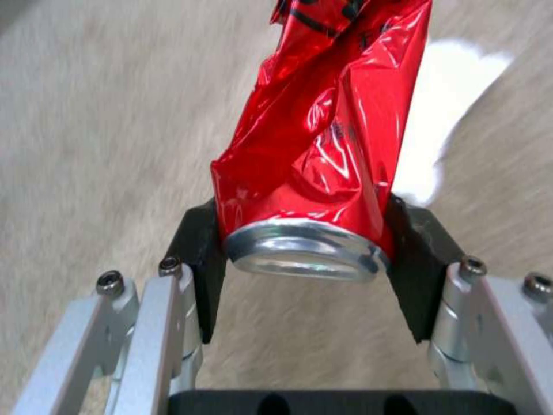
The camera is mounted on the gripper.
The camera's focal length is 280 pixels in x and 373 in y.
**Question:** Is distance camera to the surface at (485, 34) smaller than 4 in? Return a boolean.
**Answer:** false

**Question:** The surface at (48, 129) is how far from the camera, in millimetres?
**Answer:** approx. 290 mm

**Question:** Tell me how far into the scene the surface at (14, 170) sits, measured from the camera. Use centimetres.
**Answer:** approx. 27.6 cm

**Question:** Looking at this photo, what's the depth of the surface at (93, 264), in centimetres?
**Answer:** approx. 21.3 cm

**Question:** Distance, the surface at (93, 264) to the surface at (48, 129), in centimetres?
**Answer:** approx. 15.7 cm

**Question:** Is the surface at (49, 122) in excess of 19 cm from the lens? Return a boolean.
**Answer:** true

